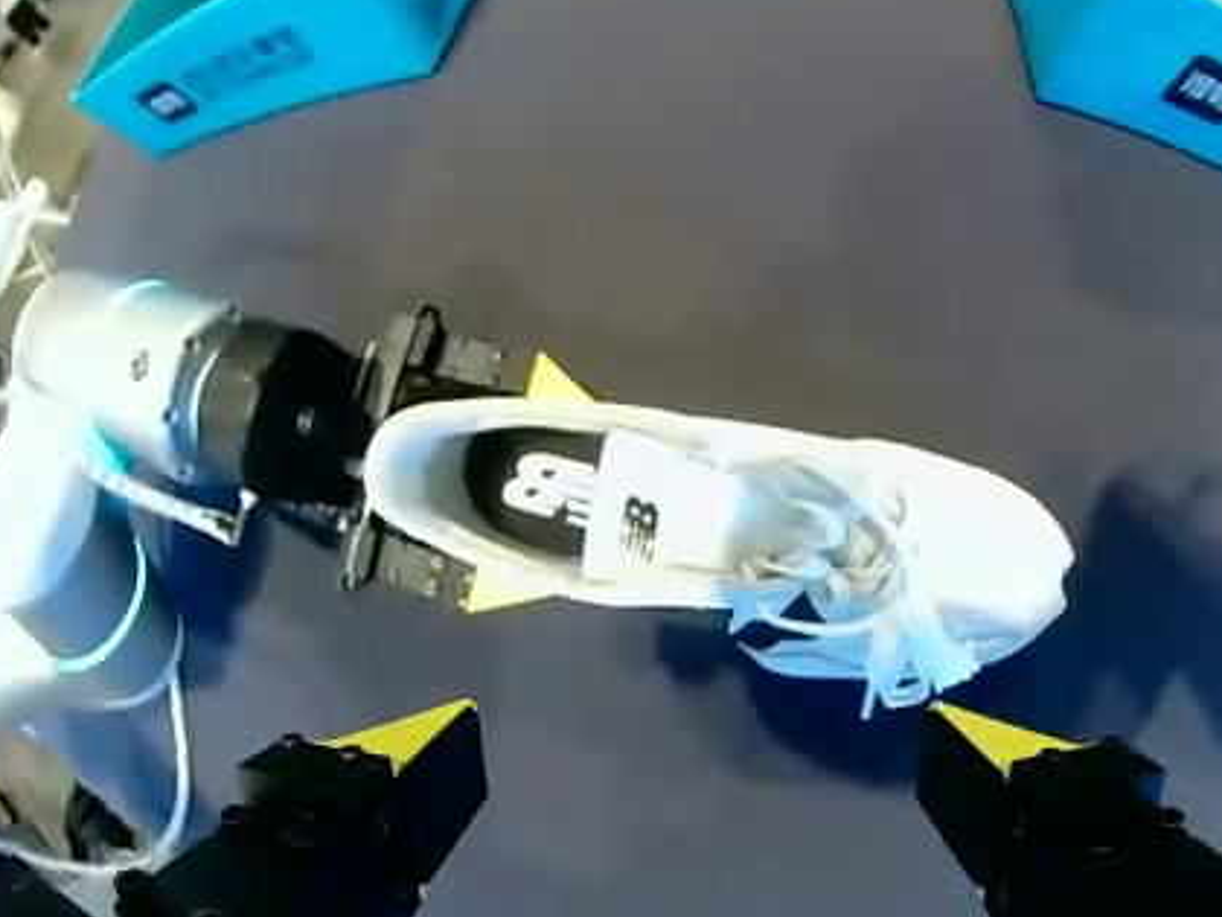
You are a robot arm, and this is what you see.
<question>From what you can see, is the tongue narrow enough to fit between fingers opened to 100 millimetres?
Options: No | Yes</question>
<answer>Yes</answer>
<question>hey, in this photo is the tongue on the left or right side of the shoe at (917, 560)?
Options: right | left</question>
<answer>left</answer>
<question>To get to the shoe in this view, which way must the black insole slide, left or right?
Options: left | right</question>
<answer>right</answer>
